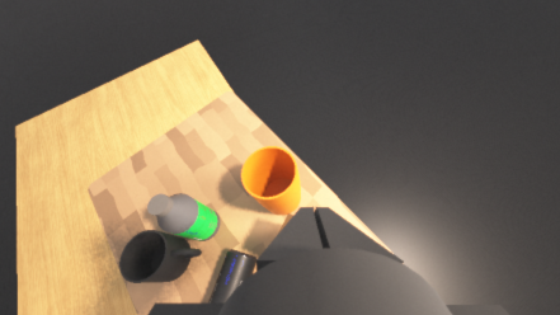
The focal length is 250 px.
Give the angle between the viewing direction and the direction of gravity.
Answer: About 27 degrees.
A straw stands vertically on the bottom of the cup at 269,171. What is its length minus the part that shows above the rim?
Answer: About 128 mm.
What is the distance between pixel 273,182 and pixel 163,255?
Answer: About 244 mm.
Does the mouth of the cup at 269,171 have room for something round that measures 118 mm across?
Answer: No.
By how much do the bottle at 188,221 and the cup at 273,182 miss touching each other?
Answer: About 87 mm.
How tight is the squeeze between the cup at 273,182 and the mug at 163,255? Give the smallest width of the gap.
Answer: About 126 mm.
